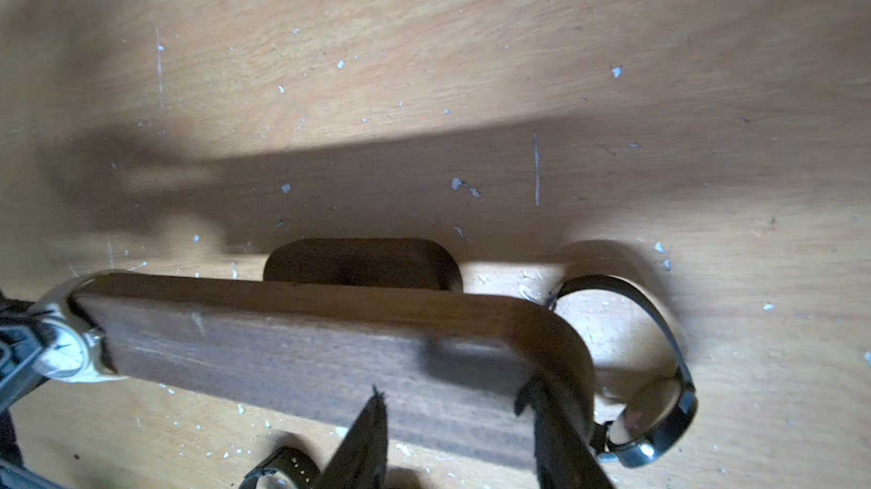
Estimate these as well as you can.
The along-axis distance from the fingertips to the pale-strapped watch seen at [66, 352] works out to 0.06 m.
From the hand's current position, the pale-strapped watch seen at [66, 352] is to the left.
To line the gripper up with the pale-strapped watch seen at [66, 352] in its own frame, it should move 0.19 m left and 0.05 m down.
